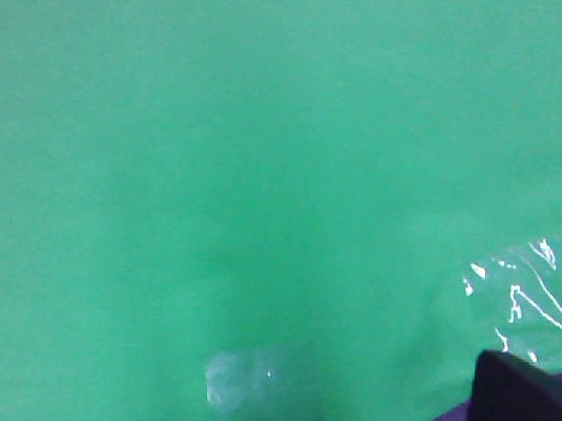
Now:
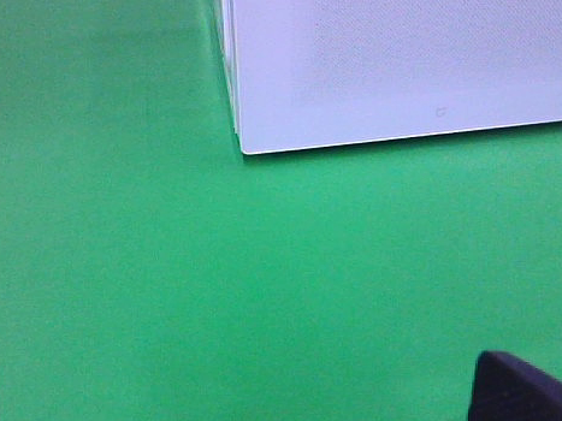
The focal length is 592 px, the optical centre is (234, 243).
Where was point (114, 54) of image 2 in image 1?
out of view
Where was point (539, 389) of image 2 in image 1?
on the gripper
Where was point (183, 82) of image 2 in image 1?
out of view
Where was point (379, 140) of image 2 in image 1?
out of view
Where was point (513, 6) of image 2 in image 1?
out of view
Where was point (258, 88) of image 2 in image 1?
out of view
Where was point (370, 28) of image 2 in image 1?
out of view
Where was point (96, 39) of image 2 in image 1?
out of view
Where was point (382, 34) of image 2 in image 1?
out of view
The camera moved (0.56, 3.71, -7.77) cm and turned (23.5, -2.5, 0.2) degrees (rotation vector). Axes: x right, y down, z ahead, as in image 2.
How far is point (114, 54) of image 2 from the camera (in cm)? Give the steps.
In image 1: out of view, so can't triangulate
Depth by eye ≈ 67.6 cm
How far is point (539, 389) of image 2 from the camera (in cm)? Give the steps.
In image 1: it moves with the camera, so can't triangulate
Depth by eye ≈ 10.1 cm
